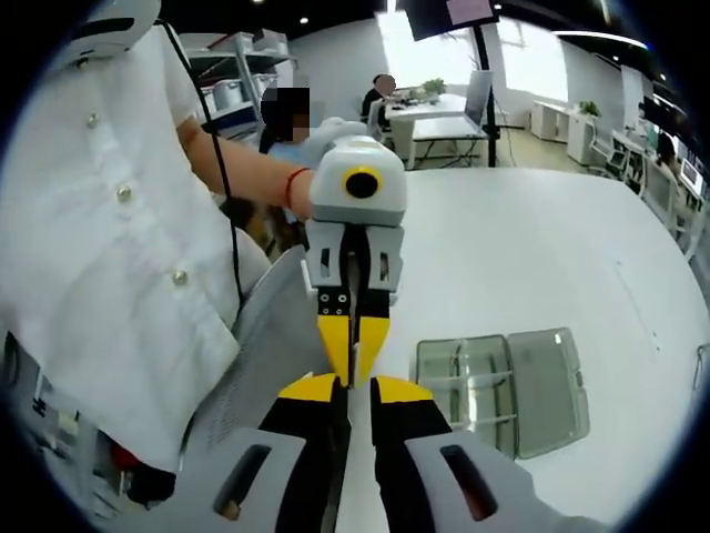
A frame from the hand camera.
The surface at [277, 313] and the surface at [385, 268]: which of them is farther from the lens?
The surface at [277, 313].

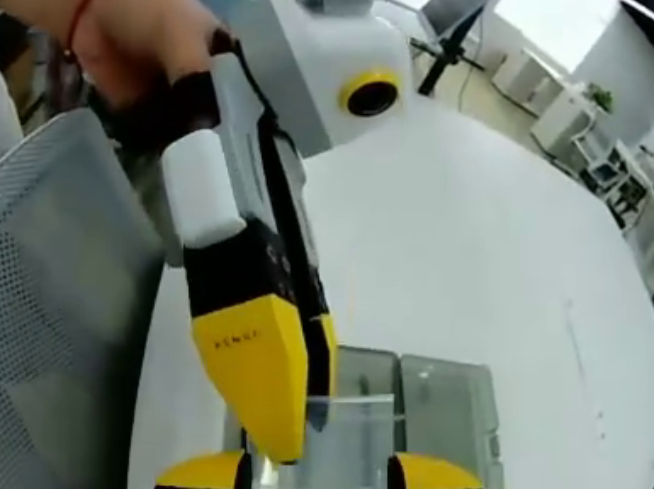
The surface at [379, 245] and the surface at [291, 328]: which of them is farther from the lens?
The surface at [379, 245].

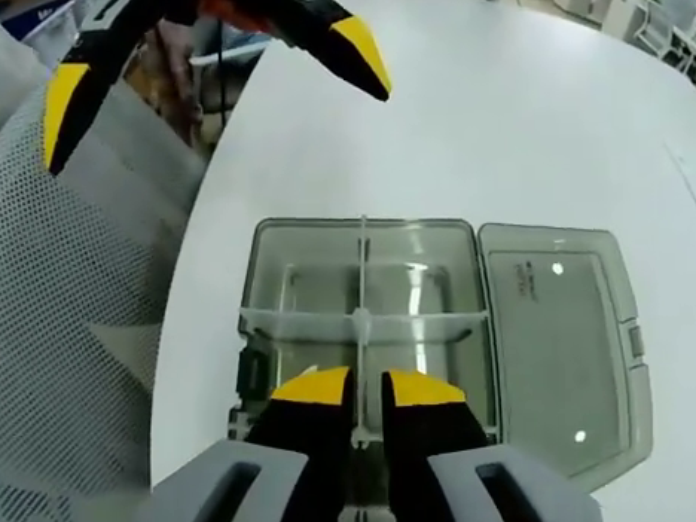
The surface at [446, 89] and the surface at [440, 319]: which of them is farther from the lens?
The surface at [446, 89].

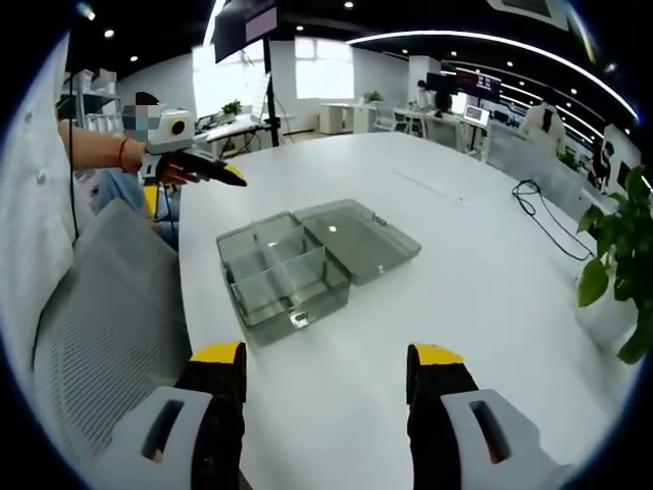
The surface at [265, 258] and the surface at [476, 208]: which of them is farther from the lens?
The surface at [476, 208].

